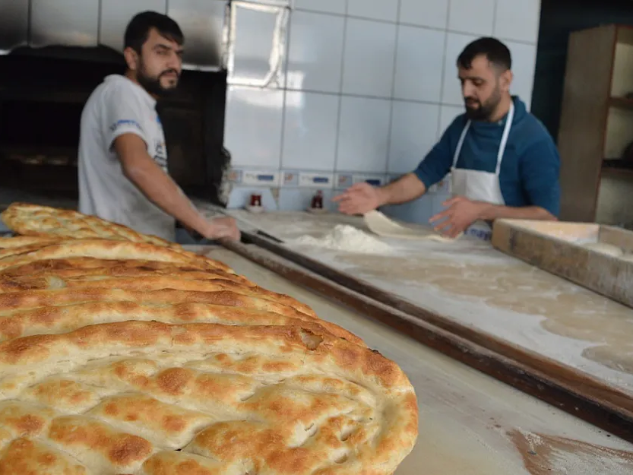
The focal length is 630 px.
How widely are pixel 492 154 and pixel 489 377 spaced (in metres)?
2.16

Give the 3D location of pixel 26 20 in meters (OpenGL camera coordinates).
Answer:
(-1.42, 1.06, -3.02)

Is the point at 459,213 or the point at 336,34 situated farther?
the point at 336,34

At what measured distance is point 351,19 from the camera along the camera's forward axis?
3.67 m

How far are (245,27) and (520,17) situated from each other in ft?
5.95

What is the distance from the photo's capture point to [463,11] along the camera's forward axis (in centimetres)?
392

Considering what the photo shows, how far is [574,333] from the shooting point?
1.43 m

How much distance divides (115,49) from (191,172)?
3.00 ft

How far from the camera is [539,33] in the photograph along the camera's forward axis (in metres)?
4.90

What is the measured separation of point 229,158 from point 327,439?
299 centimetres

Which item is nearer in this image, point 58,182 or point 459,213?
point 459,213

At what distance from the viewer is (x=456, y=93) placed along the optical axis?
4.00 m

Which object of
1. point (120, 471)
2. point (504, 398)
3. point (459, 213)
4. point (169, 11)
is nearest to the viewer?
point (120, 471)

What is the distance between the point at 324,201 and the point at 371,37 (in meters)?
0.99

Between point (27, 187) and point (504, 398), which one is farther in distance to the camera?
point (27, 187)

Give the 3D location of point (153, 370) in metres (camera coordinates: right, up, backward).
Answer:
(-0.19, -0.15, -0.71)

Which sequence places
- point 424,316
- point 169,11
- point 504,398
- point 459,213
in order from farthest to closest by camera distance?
point 169,11 → point 459,213 → point 424,316 → point 504,398

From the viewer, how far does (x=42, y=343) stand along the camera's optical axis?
2.34 ft

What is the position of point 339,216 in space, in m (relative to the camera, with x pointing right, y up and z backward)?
(0.12, 0.12, -3.45)

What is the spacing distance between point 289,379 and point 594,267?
4.35ft

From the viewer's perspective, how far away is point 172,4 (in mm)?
3301

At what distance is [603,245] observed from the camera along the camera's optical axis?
2.20m

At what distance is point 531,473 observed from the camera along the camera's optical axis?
2.56 ft
